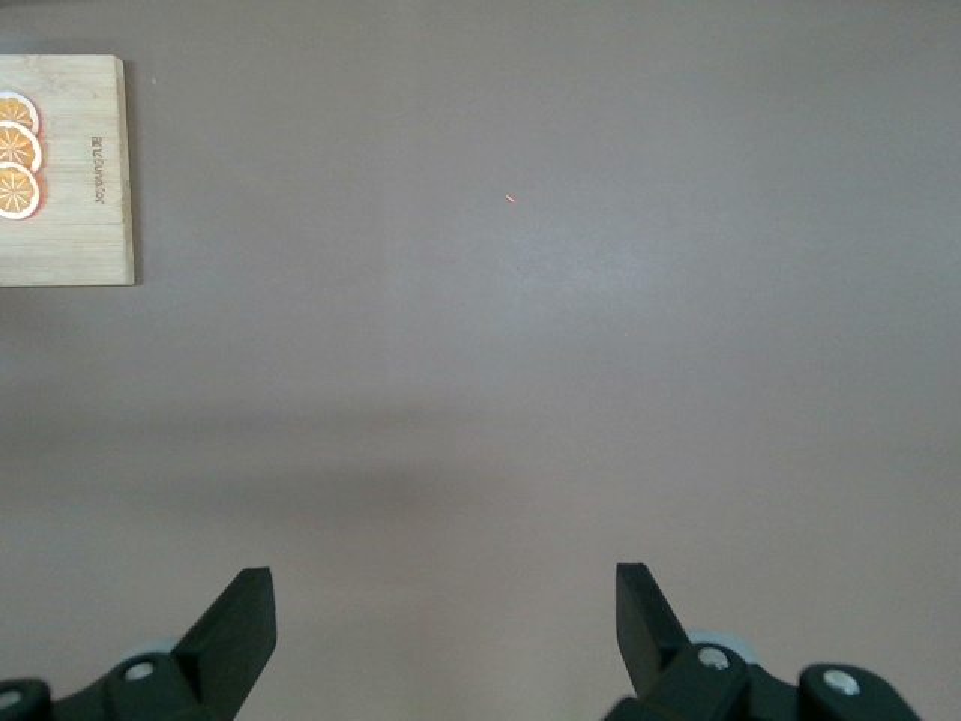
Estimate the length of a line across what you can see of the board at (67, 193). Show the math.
Real size ≈ 23.5 cm
Endpoints: (67, 56), (67, 284)
Size in pixels = 284 - 56 = 228 px
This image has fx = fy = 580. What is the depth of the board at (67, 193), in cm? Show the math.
Depth = focal length × real size / size in pixels = 580 × 23.5 / 228 = 59.8 cm
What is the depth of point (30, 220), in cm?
60.7
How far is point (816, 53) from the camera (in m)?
0.617
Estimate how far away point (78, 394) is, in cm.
63.8
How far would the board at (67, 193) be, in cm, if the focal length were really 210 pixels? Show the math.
Depth = focal length × real size / size in pixels = 210 × 23.5 / 228 = 21.6 cm
